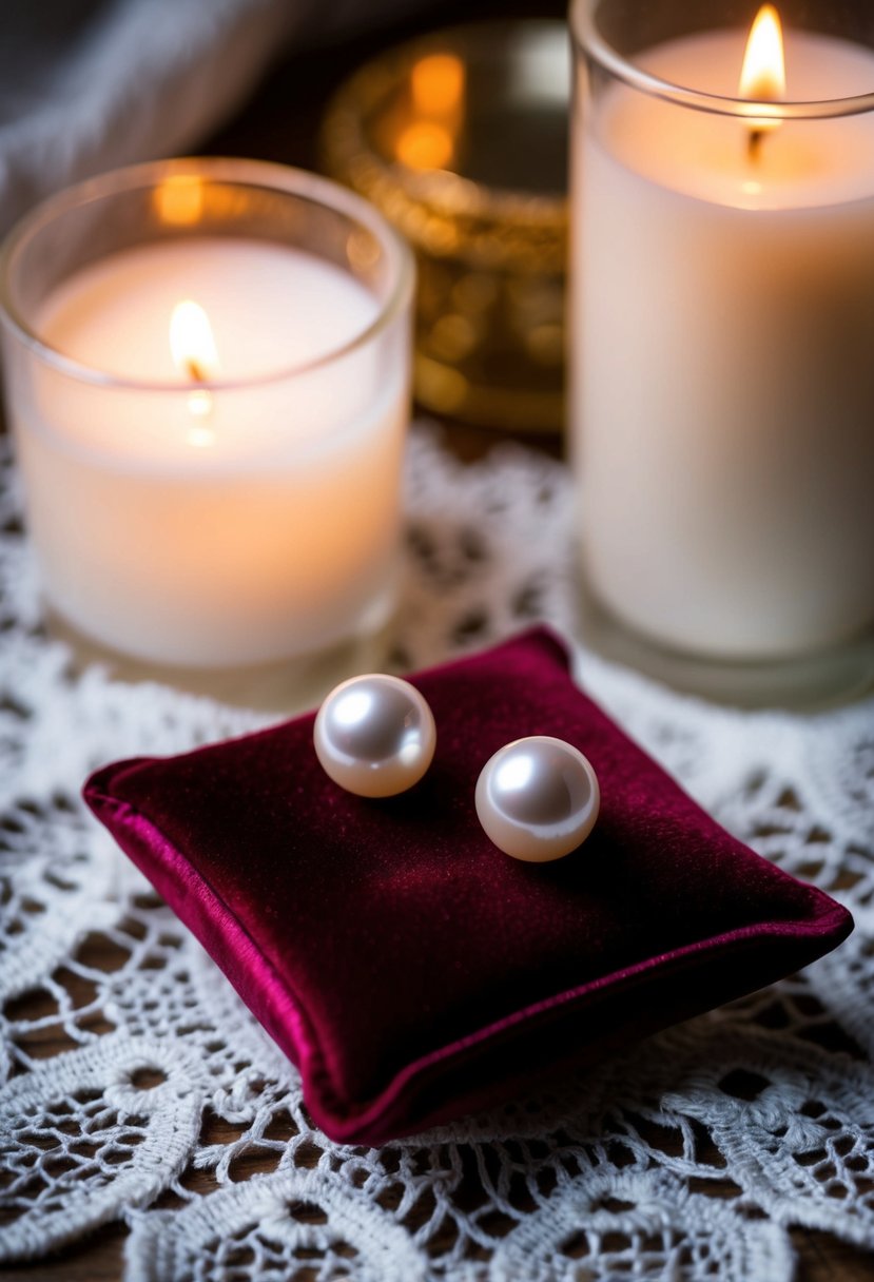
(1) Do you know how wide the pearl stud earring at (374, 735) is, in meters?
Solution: 0.012
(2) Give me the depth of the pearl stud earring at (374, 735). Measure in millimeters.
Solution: 221
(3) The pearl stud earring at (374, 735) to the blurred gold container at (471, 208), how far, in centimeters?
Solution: 9.1
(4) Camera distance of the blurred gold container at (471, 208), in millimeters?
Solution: 287
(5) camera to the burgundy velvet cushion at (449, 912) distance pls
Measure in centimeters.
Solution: 21.6
